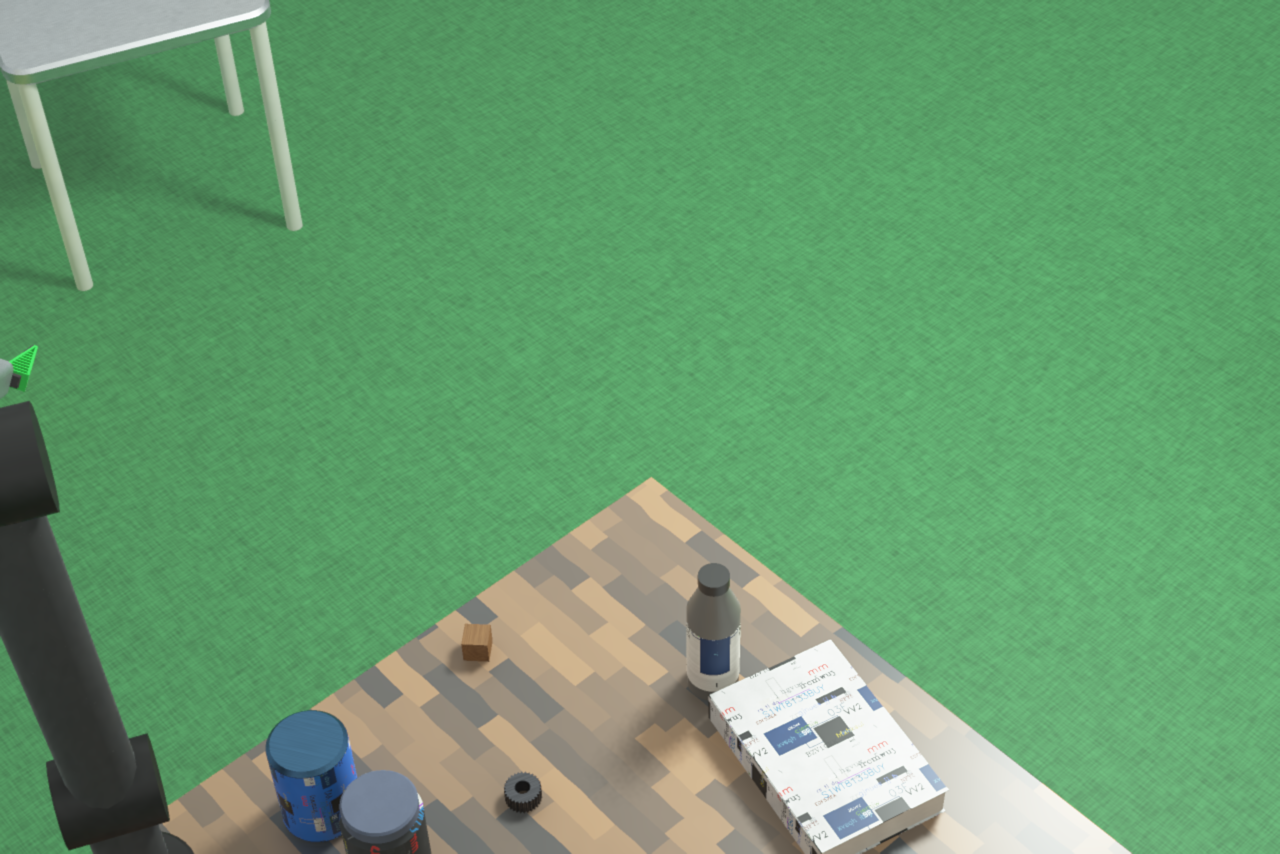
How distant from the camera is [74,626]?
1.45 meters

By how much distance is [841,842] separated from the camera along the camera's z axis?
177.3cm

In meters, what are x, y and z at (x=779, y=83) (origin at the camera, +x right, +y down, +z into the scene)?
(0.270, -0.664, 3.835)

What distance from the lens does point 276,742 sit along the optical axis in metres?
1.77

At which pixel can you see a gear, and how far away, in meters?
(523,785), 1.854 meters

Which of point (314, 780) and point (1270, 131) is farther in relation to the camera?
point (1270, 131)

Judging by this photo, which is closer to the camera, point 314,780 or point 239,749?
point 314,780

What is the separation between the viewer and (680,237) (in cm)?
351.5

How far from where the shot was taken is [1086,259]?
3.45 metres

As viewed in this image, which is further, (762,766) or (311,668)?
(311,668)

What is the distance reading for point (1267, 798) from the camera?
8.747 ft

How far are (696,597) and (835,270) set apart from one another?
1.68 m

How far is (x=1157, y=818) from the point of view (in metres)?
2.65

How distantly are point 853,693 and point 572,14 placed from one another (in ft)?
7.92

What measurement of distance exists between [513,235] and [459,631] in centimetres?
162.7

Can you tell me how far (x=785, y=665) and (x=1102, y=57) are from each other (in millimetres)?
2308

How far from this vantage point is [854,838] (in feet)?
5.85

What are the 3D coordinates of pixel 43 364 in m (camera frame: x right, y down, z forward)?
(-0.997, -0.104, 3.317)

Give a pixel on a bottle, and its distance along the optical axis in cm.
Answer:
(712, 633), 185.5 cm
